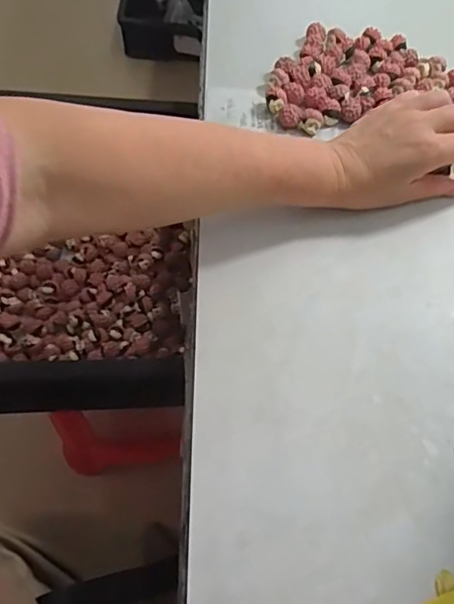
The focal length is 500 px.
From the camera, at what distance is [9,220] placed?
10.35 inches

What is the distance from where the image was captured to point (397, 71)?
0.478m

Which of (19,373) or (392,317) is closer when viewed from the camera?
(392,317)

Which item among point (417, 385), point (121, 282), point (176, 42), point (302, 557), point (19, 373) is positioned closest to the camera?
point (302, 557)

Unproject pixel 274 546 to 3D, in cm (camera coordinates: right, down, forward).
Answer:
(2.9, 14.1, 27.9)

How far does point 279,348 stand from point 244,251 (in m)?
0.086

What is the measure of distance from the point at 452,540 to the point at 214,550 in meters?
0.142

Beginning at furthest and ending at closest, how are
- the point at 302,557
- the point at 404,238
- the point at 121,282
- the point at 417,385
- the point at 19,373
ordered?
the point at 121,282
the point at 19,373
the point at 404,238
the point at 417,385
the point at 302,557

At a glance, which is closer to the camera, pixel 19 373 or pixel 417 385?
pixel 417 385

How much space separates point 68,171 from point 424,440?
0.868 ft

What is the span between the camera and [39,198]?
281 mm

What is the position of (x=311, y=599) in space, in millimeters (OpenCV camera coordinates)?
(48, 166, 264)

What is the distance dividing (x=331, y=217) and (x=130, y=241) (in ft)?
1.167

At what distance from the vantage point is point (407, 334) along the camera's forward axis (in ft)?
1.147

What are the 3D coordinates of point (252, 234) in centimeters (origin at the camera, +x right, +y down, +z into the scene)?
(2.3, -5.1, 39.1)

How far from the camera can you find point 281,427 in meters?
0.313

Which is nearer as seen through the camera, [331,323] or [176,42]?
[331,323]

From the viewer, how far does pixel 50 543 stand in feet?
1.345

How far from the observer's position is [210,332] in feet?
1.145

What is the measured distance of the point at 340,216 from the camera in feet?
1.322

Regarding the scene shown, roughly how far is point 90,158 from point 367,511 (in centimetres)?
25.5

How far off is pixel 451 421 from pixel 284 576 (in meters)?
0.146

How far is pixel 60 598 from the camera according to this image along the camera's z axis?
0.350 meters
